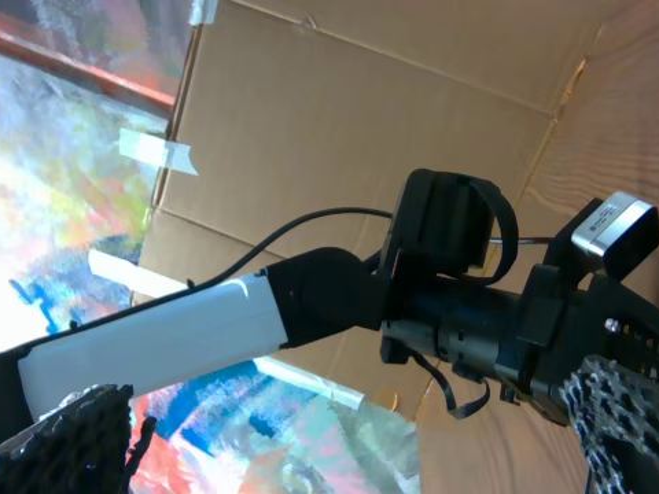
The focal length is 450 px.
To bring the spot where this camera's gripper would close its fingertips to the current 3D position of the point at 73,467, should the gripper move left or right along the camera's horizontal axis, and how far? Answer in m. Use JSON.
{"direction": "left", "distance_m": 0.044}

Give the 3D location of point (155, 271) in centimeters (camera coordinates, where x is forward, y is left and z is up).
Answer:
(88.9, 34.5, -4.8)

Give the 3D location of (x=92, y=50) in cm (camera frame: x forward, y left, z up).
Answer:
(84.0, 44.8, 37.3)

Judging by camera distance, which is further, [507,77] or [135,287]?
[135,287]

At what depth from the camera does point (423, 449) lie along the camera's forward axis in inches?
28.54

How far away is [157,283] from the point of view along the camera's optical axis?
0.89m

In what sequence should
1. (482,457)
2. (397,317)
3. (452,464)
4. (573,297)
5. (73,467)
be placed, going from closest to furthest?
1. (73,467)
2. (573,297)
3. (397,317)
4. (482,457)
5. (452,464)

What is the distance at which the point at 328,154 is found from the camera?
76.3 centimetres

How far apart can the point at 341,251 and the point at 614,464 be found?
21.3 centimetres

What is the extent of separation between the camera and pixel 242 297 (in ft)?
0.93

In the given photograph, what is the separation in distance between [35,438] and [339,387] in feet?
2.77

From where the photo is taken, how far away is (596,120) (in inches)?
21.35

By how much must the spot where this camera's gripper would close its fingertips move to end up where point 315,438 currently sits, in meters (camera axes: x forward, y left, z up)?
(0.825, 0.030, -0.361)

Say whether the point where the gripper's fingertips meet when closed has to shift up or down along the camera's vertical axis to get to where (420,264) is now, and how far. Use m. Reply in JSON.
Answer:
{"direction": "up", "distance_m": 0.023}

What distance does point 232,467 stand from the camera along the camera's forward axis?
977 mm

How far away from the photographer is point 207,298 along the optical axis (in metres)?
0.28

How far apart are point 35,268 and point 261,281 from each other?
0.92 m

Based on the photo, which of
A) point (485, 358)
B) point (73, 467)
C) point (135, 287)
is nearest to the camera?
point (73, 467)

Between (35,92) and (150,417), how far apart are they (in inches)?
27.91

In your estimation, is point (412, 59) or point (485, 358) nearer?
point (485, 358)

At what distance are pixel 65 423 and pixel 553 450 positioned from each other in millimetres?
406

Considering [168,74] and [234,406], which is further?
[234,406]

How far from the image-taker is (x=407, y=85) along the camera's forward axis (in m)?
0.71

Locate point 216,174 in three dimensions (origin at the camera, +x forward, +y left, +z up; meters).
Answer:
(0.815, 0.206, 0.132)

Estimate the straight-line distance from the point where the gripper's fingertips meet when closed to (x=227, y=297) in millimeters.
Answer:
200

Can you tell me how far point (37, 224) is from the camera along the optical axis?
0.95 metres

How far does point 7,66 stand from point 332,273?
957mm
